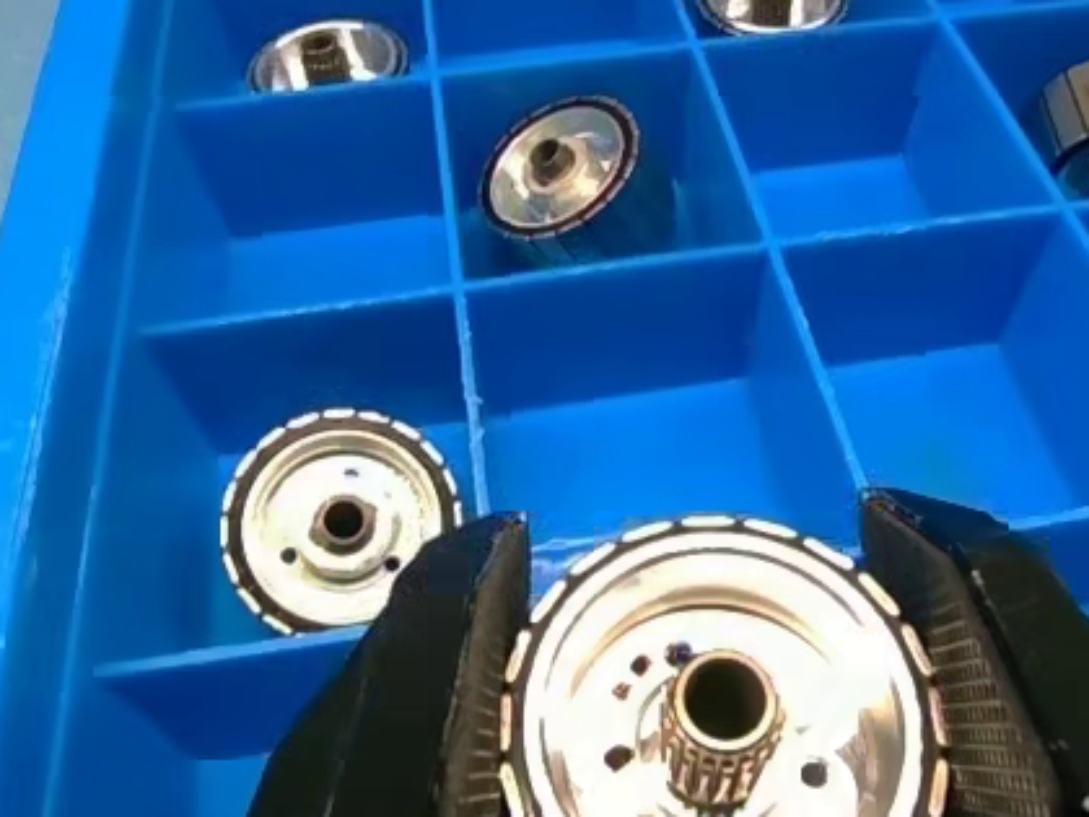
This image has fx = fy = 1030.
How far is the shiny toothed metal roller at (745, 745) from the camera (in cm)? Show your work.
Physical size ≈ 3.7 cm
Edges: (504, 745), (942, 745)
Size in pixels = 942 − 504 = 438 px
Distance from the camera = focal length × physical size / size in pixels = 1030 × 3.7 / 438 = 8.7 cm
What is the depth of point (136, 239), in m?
0.176
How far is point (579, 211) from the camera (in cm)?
19.6
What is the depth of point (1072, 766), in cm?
6.5
